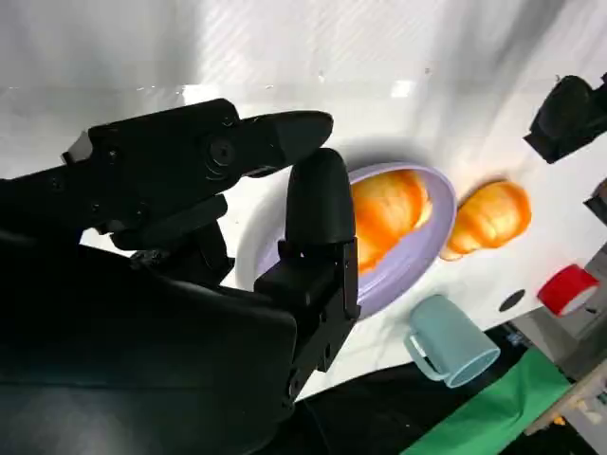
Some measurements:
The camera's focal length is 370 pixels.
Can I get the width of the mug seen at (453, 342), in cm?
~11.3 centimeters
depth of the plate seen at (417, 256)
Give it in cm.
~37.2 centimeters
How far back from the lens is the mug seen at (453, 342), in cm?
~44.1 centimeters
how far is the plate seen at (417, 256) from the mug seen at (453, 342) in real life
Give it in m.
~0.144 meters
